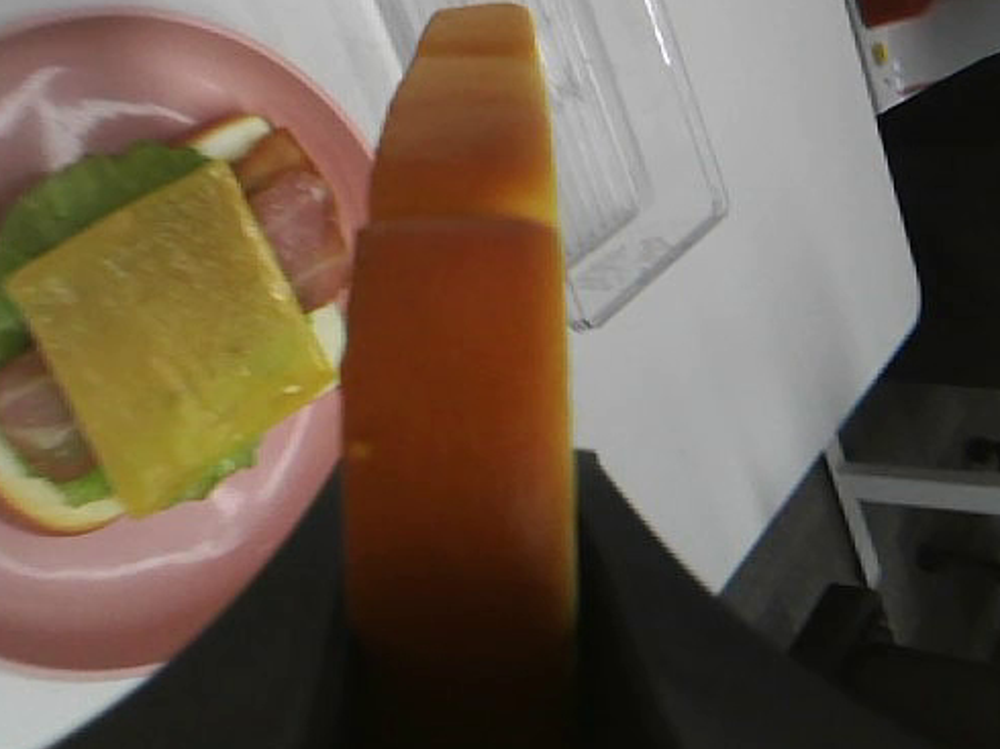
A gripper closing on the cheese at (166, 321) needs an opening of about 7.7 centimeters.
Relative to the camera, the pink plate sits at a depth of 32.0 centimeters.
The photo places the cheese at (166, 321) at a depth of 30.7 centimeters.
